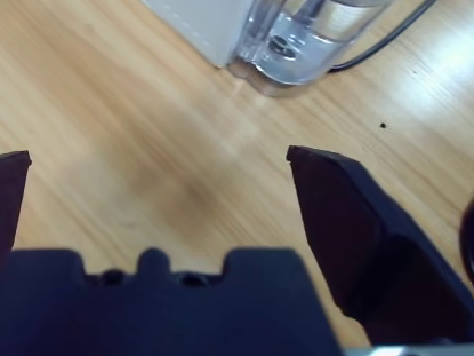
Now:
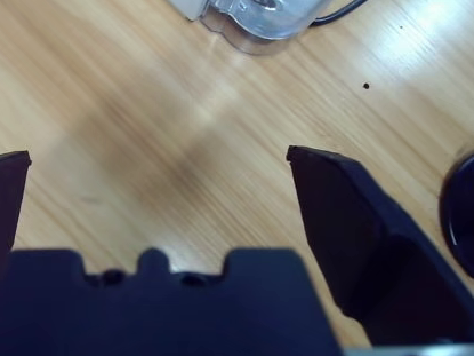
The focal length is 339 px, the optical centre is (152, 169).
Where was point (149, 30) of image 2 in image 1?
[181, 76]
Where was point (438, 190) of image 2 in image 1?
[457, 224]
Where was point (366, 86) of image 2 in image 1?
[382, 126]
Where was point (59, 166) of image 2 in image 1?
[100, 193]
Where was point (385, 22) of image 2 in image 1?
[399, 68]
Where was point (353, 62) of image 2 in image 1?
[369, 104]
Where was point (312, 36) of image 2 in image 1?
[330, 80]
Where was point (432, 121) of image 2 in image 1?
[449, 159]
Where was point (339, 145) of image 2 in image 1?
hidden
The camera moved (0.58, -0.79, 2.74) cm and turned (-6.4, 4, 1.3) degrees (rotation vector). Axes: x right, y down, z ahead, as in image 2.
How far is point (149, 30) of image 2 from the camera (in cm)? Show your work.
In image 1: (181, 76)
Lens distortion: small
Corrected for the turn = (181, 76) rotated by (6.4, -4, -1.3) degrees = (155, 34)
Parallax in x = 155 - 149 = 6 px, too small to triangulate
Depth by eye ~ 26.4 cm
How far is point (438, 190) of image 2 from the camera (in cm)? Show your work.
In image 1: (457, 224)
Lens distortion: too large to triangulate
Depth by eye ~ 26.1 cm
